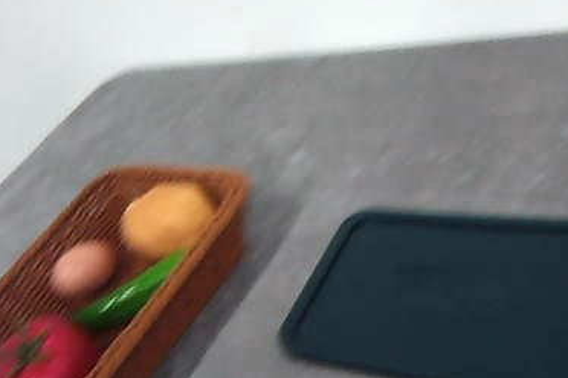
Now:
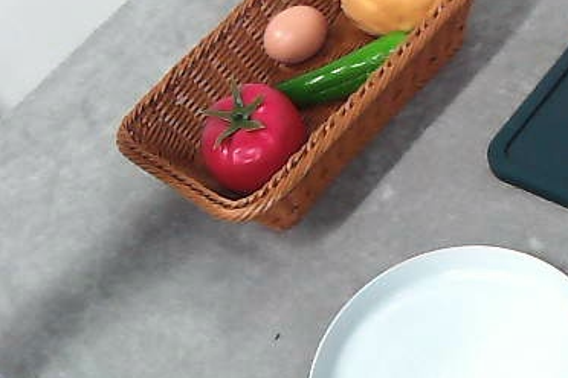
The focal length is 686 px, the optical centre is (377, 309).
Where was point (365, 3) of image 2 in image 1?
[145, 233]
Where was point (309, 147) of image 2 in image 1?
[99, 367]
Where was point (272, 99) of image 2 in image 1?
[61, 331]
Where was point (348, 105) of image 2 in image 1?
[133, 324]
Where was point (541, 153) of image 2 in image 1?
[326, 330]
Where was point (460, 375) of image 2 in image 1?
out of view
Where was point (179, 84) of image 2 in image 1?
out of view
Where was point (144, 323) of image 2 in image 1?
out of view
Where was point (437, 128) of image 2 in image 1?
[232, 326]
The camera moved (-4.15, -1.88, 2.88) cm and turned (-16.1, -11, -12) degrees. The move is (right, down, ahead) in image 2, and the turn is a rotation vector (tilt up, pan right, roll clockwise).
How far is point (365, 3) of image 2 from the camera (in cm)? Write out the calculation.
Same point in image 1: (145, 233)
Lens distortion: small
Without the rotation = (145, 233) rotated by (16.1, 11, 12) degrees = (314, -1)
Disparity in x = 314 − 365 = -51 px
Pixels from centre = 314 − 377 = -63 px
Depth = (focal length × move right − pixels from centre × move ahead) / disparity = (686 × (-4.15) − (-63) × 2.88) / (-51) = (-2846.9 − (-181.44)) / (-51) = -2665.46 / (-51) = 52.3 cm
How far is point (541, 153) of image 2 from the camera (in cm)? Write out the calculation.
Same point in image 1: (326, 330)
Lens distortion: small
Without the rotation = (326, 330) rotated by (16.1, 11, 12) degrees = (476, 137)
Disparity in x = 476 − 541 = -65 px
Pixels from centre = 476 − 377 = 99 px
Depth = (focal length × move right − pixels from centre × move ahead) / disparity = (686 × (-4.15) − 99 × 2.88) / (-65) = (-2846.9 − 285.12) / (-65) = -3132.02 / (-65) = 48.2 cm
